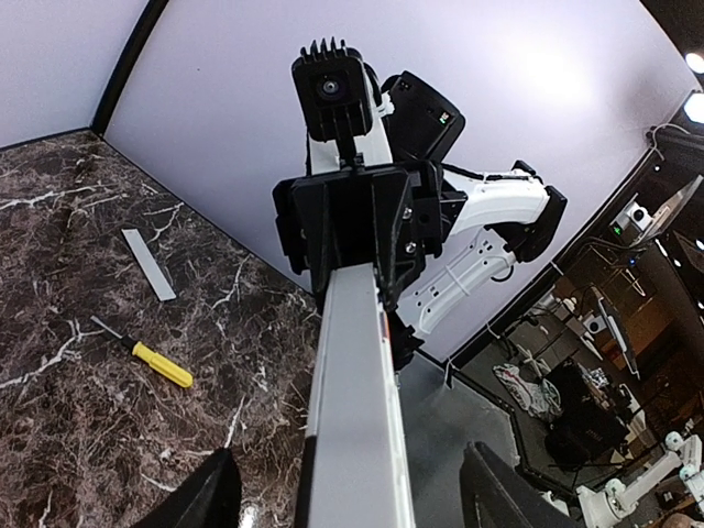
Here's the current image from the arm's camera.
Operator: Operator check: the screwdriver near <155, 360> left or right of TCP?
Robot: left
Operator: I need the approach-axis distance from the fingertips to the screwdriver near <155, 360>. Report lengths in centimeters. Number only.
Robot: 25.9
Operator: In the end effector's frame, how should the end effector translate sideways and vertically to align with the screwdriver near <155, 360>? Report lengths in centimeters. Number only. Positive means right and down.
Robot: [-22.7, 18.0]
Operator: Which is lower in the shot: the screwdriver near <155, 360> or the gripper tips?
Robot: the gripper tips
